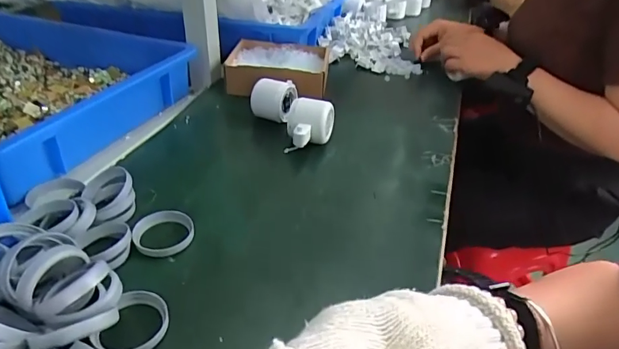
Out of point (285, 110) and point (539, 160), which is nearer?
point (285, 110)

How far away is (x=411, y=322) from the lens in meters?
0.191

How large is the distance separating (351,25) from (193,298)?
0.876 meters

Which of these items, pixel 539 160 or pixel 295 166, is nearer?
pixel 295 166

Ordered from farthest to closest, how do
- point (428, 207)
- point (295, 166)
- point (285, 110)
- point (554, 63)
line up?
point (554, 63)
point (285, 110)
point (295, 166)
point (428, 207)

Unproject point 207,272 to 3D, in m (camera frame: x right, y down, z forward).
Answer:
(-0.097, 0.093, 0.415)

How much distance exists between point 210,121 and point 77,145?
217mm

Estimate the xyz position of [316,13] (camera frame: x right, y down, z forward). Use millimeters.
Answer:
(14, -345, 936)

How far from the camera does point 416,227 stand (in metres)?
0.478

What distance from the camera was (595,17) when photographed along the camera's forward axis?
0.695 m

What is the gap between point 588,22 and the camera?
27.56 inches

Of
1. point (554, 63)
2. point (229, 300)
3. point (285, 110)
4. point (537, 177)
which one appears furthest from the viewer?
point (537, 177)

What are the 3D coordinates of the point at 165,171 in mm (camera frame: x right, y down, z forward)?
(-188, -3, 569)

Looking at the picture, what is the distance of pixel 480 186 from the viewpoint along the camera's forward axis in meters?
0.816

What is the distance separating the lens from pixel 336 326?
0.613ft

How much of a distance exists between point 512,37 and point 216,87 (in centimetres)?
53.8

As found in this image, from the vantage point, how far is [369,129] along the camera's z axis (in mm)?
659

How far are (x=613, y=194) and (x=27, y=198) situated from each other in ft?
3.166

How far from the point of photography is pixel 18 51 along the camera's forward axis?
0.829 metres

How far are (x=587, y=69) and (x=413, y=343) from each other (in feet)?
2.402

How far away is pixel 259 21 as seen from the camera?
2.771 ft

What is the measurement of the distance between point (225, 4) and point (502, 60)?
0.513 meters

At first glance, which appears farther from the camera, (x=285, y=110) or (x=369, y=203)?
(x=285, y=110)
